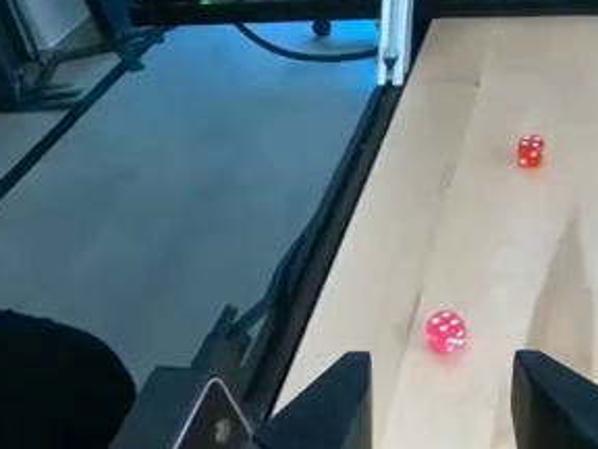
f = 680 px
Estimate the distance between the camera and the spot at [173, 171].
Roughly 2.0 m.

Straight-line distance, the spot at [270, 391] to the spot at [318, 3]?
Roughly 0.4 m.

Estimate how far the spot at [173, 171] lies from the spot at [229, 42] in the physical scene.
Roughly 0.8 m.

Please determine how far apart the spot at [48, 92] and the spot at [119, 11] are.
Roughly 0.4 m.

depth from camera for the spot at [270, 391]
Roughly 0.3 m.

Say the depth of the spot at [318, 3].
Roughly 0.6 m.

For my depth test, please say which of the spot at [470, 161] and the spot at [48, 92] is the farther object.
The spot at [48, 92].

